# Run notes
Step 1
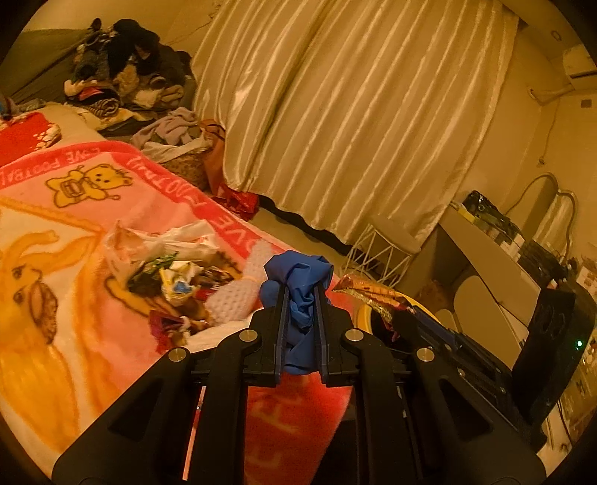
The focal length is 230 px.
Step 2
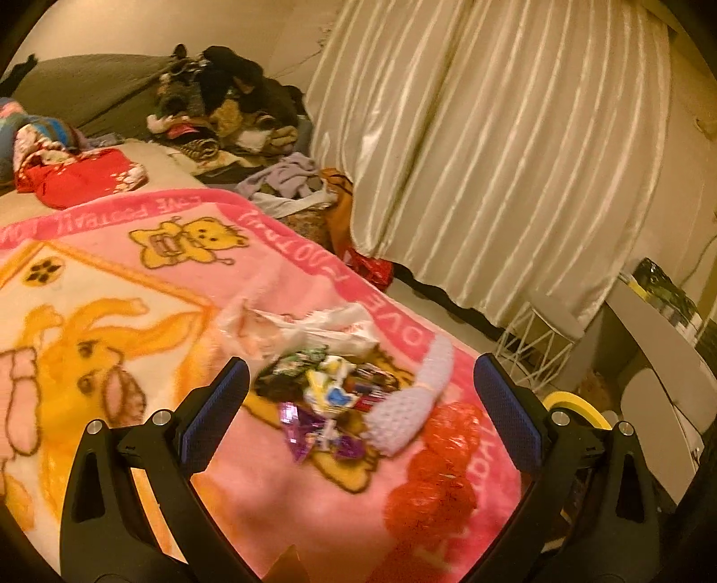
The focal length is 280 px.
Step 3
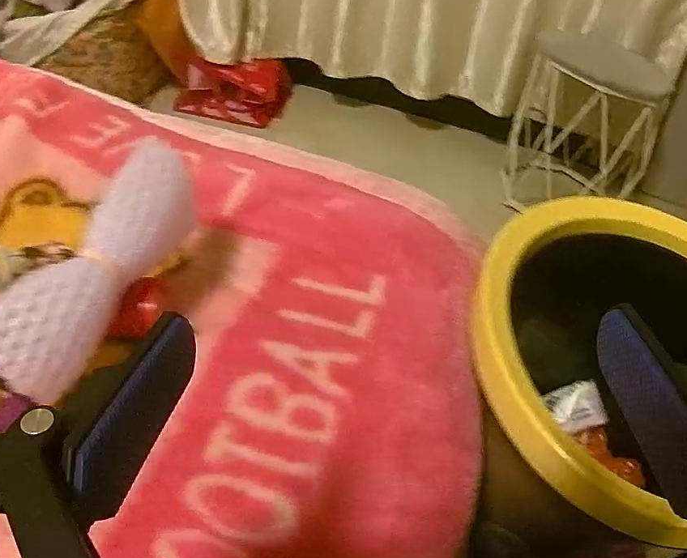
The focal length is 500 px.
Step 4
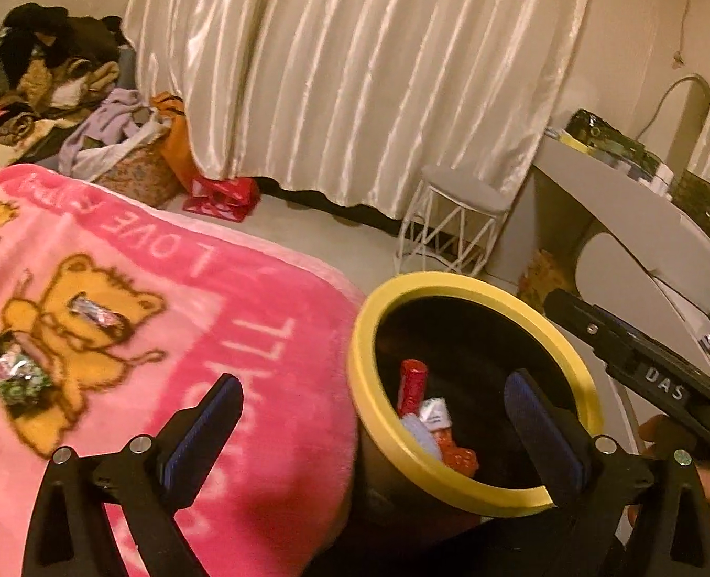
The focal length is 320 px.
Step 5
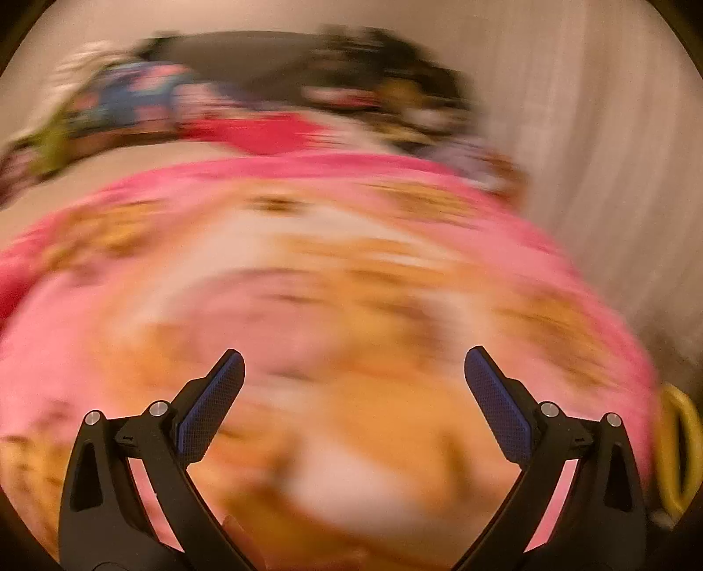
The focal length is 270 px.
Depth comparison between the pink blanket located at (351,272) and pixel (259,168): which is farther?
pixel (259,168)
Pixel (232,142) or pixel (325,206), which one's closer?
pixel (325,206)
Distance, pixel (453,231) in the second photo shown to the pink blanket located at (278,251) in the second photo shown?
1.13 metres
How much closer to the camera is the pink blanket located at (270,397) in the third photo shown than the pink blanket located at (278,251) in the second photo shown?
0.24 metres
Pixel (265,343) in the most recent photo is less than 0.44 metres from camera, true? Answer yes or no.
yes
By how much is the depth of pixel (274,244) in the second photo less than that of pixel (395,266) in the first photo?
0.80 metres
